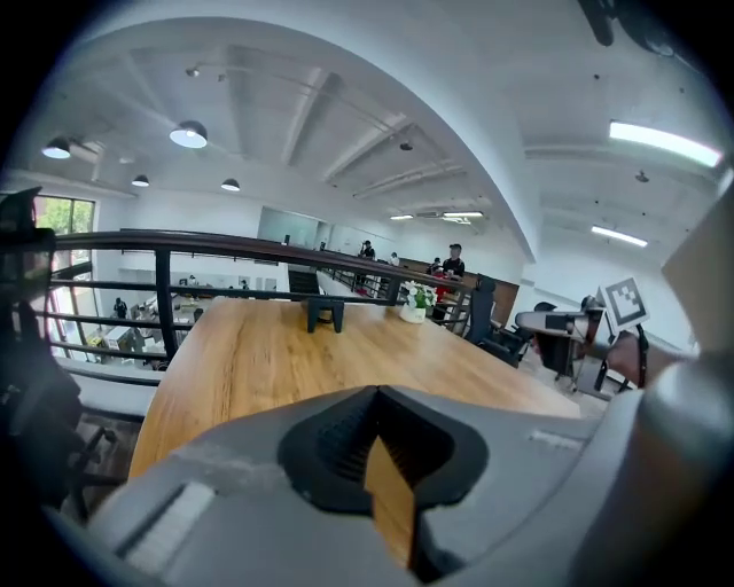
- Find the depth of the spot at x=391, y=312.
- roughly 98.1 cm
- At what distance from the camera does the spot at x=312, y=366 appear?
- roughly 39.2 cm
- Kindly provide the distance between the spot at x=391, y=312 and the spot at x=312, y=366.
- roughly 64.8 cm
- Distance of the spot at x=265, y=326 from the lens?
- roughly 50.0 cm
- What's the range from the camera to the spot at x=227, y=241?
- roughly 59.7 cm
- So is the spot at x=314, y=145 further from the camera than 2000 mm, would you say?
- yes
